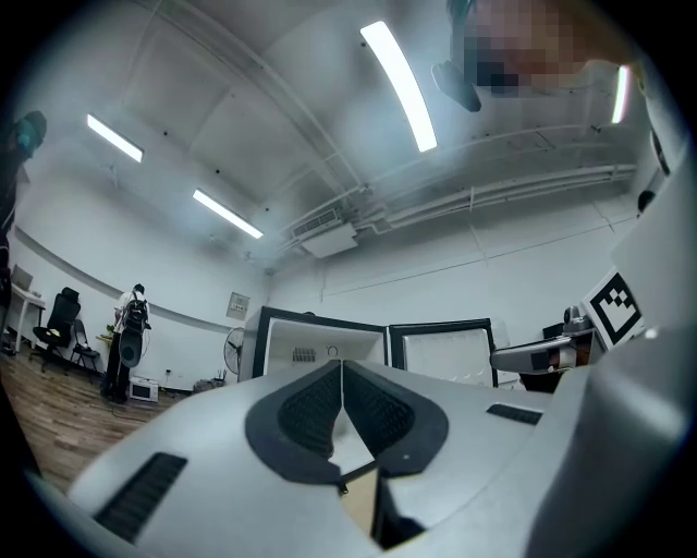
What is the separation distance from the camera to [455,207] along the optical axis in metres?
1.851

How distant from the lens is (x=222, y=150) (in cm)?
164.3

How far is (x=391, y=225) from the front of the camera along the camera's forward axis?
2240 millimetres

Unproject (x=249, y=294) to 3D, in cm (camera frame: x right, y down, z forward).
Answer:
(-236.5, 39.1, 361.0)

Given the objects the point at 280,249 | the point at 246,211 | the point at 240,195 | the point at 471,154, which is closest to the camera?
the point at 471,154

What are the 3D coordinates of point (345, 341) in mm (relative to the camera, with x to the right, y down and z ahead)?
(-9, 248, 621)

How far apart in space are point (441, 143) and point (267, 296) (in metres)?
4.814

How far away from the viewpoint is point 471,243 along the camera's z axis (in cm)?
201.0

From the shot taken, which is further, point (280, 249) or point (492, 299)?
point (280, 249)

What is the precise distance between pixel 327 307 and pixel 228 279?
235.1 centimetres

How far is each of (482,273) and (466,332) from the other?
1.885 meters

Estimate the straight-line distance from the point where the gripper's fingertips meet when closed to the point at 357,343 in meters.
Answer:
0.538

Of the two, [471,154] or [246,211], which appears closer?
[471,154]

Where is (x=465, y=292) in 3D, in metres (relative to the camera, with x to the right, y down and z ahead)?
(1.517, 0.181, 1.857)

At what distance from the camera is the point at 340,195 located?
2028 millimetres

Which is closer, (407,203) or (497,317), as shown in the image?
(497,317)

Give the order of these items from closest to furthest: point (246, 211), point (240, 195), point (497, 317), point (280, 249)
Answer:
point (497, 317)
point (240, 195)
point (246, 211)
point (280, 249)

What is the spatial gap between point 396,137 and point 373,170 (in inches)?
23.37

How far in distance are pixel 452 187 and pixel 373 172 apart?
4.612 ft

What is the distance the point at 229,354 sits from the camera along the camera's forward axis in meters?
2.338

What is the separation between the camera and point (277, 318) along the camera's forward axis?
0.346 meters

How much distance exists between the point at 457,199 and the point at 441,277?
1076mm

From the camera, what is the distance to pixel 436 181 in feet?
7.022

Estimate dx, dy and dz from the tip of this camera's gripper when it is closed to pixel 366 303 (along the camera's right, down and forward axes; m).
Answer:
(0.283, 0.342, 2.456)

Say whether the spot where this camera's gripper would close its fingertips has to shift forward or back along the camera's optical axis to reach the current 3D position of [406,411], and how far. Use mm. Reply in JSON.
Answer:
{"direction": "back", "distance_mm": 54}

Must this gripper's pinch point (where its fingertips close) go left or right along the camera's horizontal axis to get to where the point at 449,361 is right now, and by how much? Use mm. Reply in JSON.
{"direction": "right", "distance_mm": 336}

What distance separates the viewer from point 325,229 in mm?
2585
